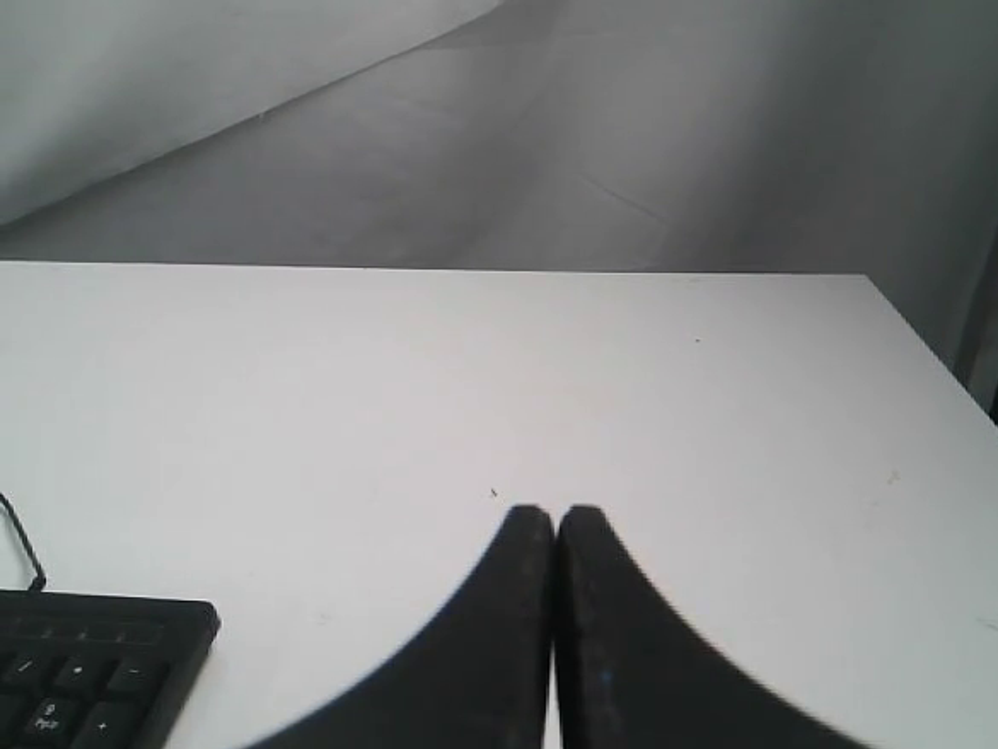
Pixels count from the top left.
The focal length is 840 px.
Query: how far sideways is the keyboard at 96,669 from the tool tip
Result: 16.2cm left, roughly.
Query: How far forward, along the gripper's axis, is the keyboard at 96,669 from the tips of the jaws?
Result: Approximately 15.1cm.
